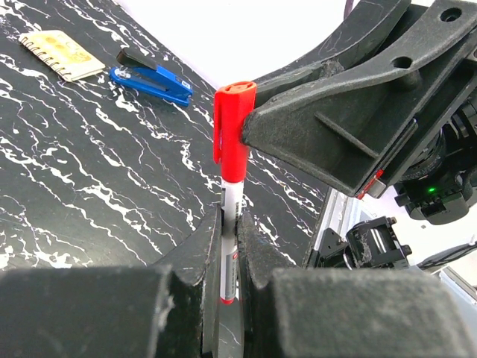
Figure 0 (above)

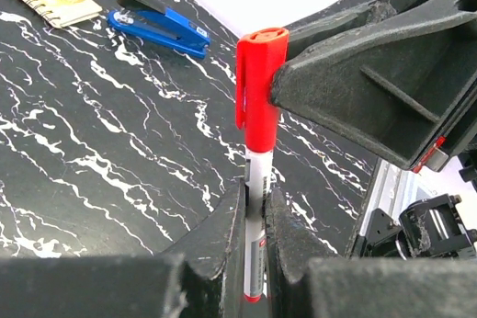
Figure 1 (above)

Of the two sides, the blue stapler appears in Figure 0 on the left.
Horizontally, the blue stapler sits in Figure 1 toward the left.
